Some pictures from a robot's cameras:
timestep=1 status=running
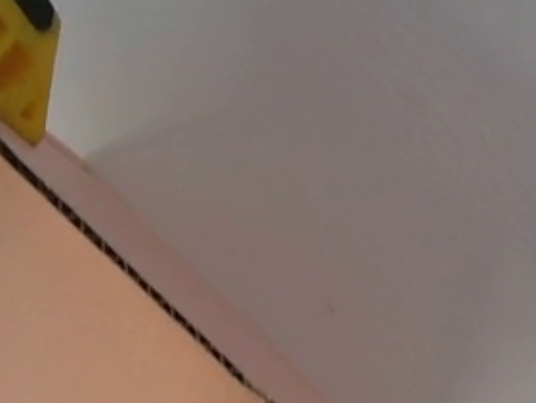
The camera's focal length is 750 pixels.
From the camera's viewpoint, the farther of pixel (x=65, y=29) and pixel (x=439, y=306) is pixel (x=65, y=29).
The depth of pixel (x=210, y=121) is 0.262 m.
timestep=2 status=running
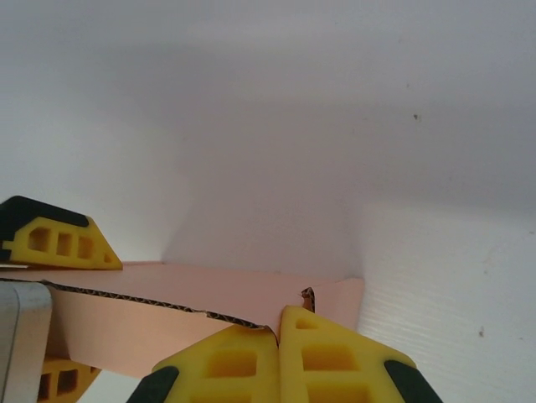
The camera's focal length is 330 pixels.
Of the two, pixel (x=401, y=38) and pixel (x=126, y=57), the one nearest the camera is pixel (x=401, y=38).
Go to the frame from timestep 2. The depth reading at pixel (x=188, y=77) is 0.265 m.
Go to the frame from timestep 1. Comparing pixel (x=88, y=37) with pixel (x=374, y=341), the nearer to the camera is pixel (x=374, y=341).
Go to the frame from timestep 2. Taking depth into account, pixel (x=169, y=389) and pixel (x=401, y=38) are 0.223 m apart.
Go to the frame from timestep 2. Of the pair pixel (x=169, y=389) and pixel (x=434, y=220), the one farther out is pixel (x=434, y=220).
